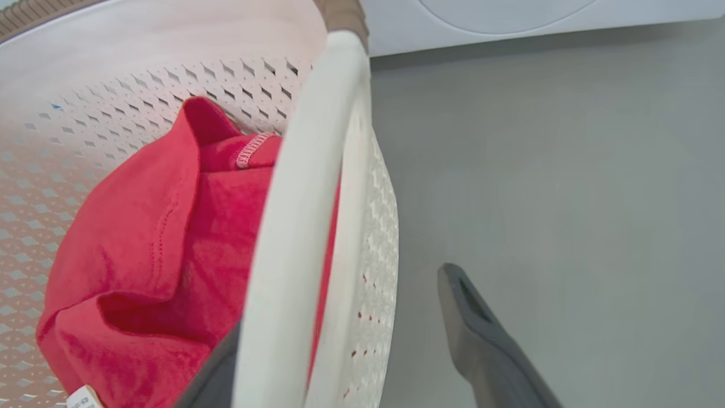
does the surface at (106, 138) exceed 140 mm in distance from the camera
(a) No
(b) Yes
Answer: (b) Yes
How far away from the viewer does the surface at (236, 132) sit?
(a) 89 mm
(b) 385 mm
(c) 185 mm
(d) 43 mm
Answer: (c) 185 mm
Need depth of the surface at (108, 242) from the camera.
(a) 165 mm
(b) 277 mm
Answer: (a) 165 mm
Depth to the surface at (209, 202), please.
(a) 247 mm
(b) 161 mm
(c) 378 mm
Answer: (b) 161 mm
